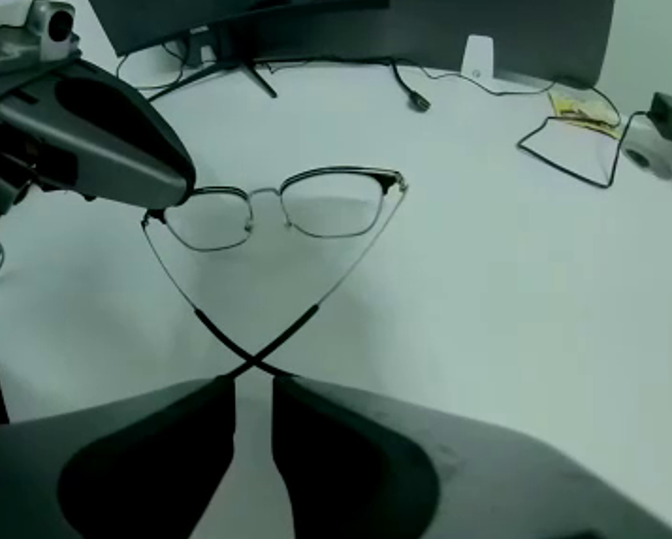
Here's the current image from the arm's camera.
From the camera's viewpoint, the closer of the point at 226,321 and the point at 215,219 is the point at 226,321.
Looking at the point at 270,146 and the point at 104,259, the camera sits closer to the point at 104,259.
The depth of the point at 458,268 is 169 mm.
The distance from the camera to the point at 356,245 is 182 mm.
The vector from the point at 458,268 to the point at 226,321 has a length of 136 mm.
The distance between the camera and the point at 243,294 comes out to 163 mm.
